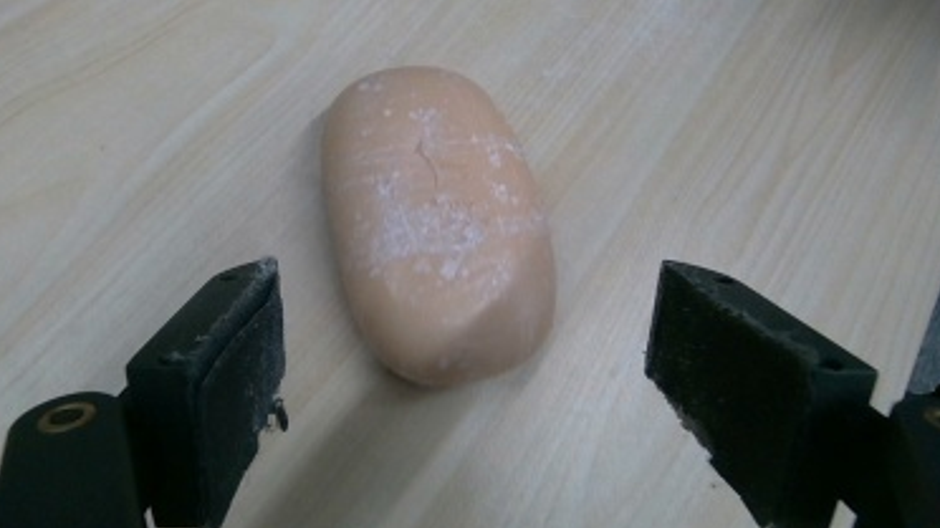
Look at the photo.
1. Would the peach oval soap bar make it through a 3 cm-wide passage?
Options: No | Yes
No
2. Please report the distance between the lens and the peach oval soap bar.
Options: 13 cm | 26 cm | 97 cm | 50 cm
13 cm
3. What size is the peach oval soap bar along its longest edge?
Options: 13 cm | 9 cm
9 cm
